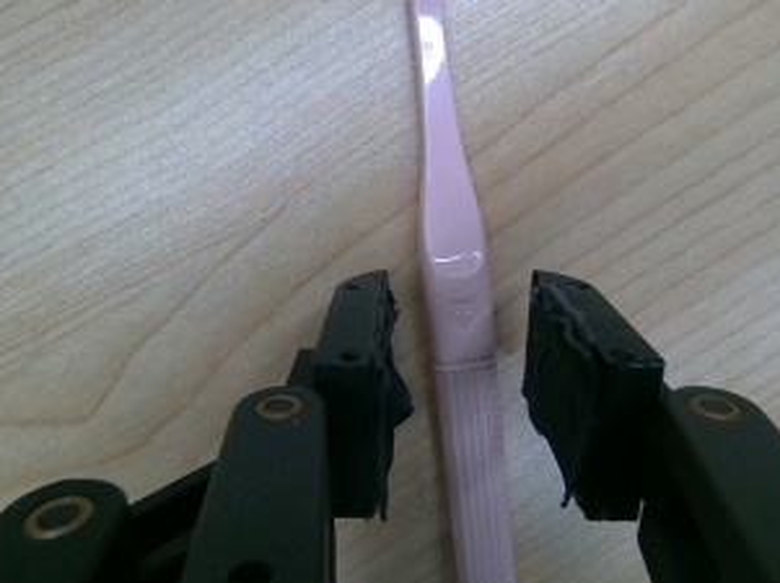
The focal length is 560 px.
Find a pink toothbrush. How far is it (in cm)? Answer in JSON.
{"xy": [452, 229], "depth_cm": 10.7}
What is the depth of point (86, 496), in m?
0.06
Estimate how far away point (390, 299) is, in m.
0.11
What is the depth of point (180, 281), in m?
0.11
